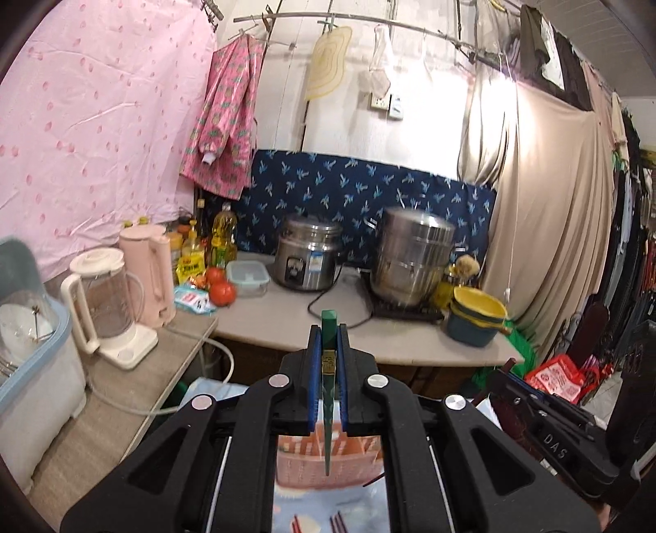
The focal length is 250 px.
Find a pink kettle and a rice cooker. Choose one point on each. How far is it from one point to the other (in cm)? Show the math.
Pink kettle: at (149, 274), depth ≈ 48.3 cm
Rice cooker: at (307, 258), depth ≈ 88.2 cm
Offset across the image ≈ 35.0 cm
Depth offset = 88.2 - 48.3 = 39.9 cm
Total distance = sqrt(offset across the image^2 + depth offset^2) = sqrt(35.0^2 + 39.9^2) = 53.1 cm
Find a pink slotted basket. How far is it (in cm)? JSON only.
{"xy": [303, 459], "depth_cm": 25.3}
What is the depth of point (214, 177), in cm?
98.2
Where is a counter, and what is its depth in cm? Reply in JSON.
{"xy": [286, 320], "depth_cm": 75.9}
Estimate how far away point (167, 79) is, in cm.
57.7
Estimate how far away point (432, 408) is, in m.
0.07
